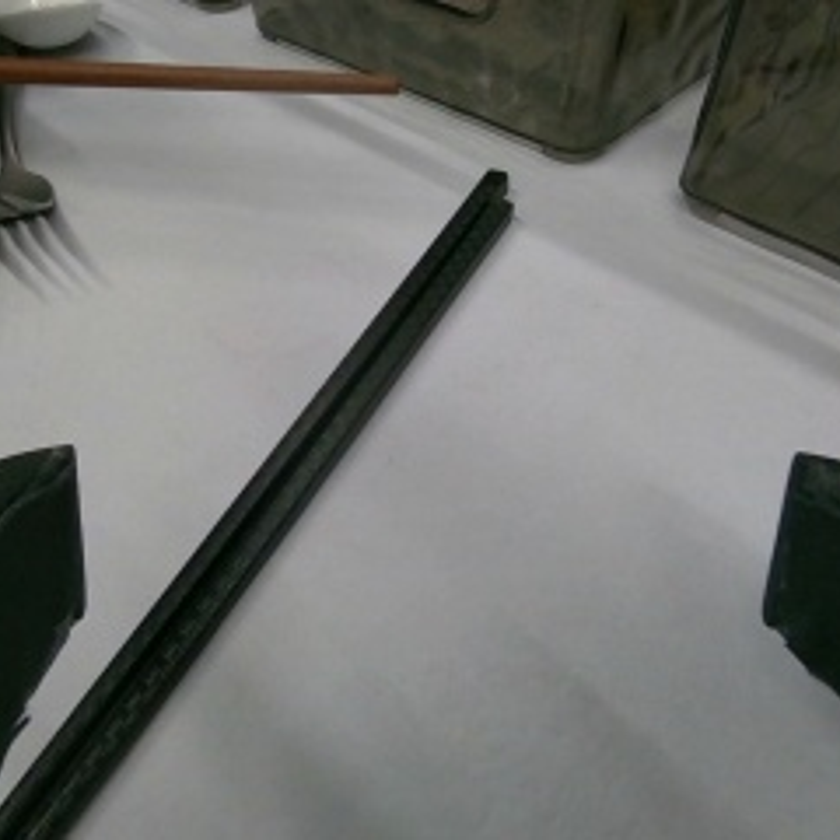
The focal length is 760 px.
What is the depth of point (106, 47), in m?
0.293
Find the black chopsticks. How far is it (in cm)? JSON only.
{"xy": [306, 474], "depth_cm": 15.2}
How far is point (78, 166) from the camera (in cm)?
23.9
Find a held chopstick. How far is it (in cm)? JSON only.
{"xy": [131, 71], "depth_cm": 21.2}
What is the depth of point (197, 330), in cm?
18.5
